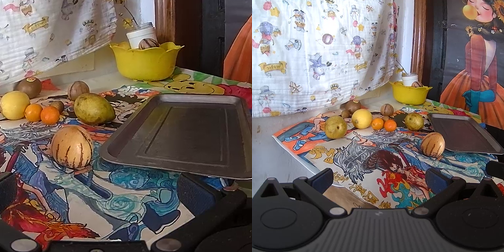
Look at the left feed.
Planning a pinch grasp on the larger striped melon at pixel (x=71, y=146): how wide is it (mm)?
49 mm
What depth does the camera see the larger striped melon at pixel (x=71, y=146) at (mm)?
274 mm
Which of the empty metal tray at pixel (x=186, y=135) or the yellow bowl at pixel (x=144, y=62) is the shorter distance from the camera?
the empty metal tray
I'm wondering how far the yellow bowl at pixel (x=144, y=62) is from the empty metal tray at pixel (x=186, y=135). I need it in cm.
32.0 cm
